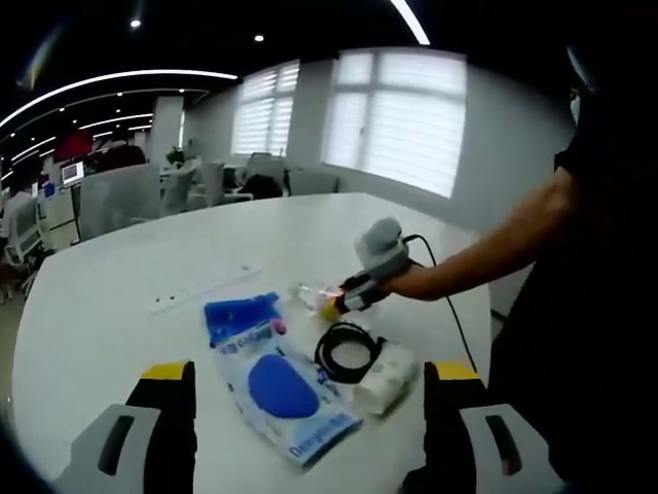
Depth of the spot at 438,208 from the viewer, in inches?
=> 80.4 in
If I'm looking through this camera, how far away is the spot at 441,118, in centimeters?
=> 169.5 cm
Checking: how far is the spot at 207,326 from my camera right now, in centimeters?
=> 34.4 cm
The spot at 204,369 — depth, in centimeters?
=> 26.8 cm
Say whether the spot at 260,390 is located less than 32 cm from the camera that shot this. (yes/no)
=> yes
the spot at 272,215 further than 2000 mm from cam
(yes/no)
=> no
